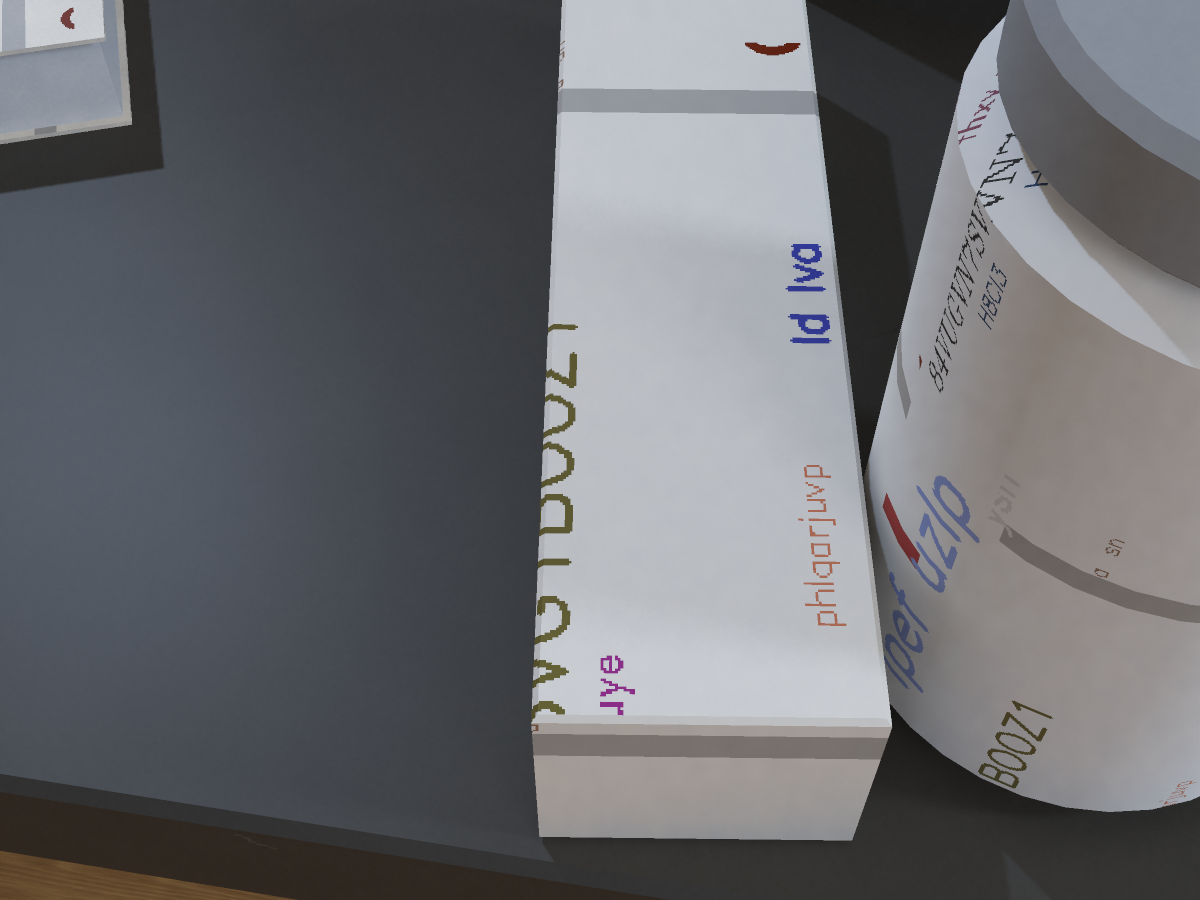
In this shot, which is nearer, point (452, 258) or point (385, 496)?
point (385, 496)

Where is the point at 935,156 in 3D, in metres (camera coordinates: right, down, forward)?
(0.068, -0.060, 0.302)

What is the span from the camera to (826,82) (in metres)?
0.32

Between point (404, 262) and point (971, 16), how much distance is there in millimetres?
140

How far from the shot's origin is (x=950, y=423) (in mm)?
174

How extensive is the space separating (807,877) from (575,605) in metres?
0.06

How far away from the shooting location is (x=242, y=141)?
0.30 metres

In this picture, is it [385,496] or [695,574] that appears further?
[385,496]

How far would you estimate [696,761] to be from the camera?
0.631ft

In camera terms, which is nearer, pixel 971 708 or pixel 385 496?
pixel 971 708

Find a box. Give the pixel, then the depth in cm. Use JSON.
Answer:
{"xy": [699, 444], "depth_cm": 21.0}

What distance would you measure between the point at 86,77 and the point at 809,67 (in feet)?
0.48

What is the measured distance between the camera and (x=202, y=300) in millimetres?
277

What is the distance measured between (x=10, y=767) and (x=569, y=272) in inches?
4.41

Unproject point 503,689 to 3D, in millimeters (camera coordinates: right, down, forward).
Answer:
(-15, 37, 228)

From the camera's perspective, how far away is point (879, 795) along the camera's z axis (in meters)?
0.22

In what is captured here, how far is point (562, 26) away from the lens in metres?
0.27

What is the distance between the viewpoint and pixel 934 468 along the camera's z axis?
0.18 metres
